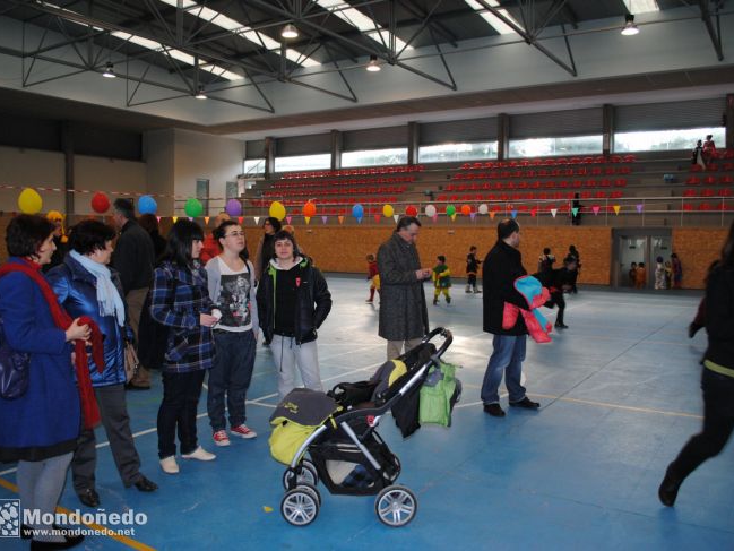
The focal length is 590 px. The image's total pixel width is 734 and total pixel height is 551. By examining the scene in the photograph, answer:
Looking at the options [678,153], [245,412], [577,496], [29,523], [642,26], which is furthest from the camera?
[678,153]

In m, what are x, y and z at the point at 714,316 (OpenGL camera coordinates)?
(1.74, -0.20, -2.95)

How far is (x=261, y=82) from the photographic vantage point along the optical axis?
24.4 m

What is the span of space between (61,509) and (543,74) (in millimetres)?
19069

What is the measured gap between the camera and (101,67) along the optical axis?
19229 millimetres

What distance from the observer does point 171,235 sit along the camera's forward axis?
3.95m

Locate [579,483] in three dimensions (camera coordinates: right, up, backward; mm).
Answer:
(1401, -1371, -3886)

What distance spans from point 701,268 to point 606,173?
504cm

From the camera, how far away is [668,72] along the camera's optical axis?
17.6 meters

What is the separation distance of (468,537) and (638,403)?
11.2 ft

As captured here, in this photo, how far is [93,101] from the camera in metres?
22.7

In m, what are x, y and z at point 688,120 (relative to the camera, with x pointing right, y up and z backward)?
(11.77, 5.68, -21.60)

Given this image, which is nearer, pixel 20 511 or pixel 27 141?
pixel 20 511

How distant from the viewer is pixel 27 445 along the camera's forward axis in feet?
8.81

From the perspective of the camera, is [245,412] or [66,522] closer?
[66,522]

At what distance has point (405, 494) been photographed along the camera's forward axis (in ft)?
10.9

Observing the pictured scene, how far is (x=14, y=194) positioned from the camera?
25.4m

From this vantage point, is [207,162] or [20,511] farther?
[207,162]

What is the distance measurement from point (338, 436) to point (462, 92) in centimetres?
1901

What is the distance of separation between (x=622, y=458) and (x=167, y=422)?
3.26 meters

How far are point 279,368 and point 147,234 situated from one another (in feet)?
7.39

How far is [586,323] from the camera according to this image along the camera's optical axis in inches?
464

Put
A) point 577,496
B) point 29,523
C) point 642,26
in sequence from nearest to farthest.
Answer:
1. point 29,523
2. point 577,496
3. point 642,26
